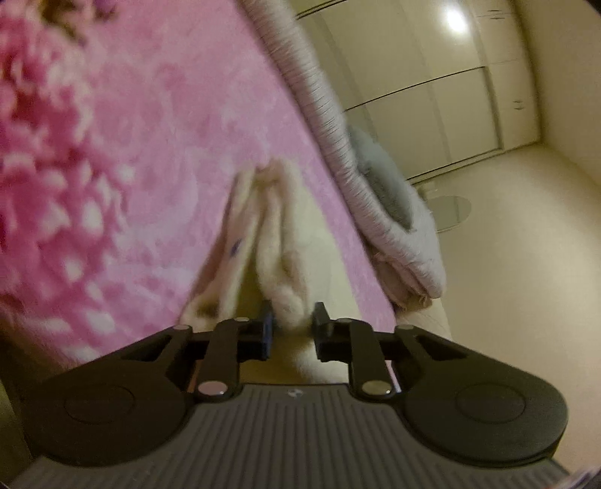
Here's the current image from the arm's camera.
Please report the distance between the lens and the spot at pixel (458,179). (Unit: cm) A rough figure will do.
212cm
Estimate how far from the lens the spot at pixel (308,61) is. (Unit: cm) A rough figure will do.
73cm
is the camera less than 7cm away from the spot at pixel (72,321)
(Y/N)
N
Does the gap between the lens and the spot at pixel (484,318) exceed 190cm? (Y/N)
N
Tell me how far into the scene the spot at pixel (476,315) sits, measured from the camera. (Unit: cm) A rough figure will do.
141cm
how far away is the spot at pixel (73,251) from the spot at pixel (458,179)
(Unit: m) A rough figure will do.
2.59m
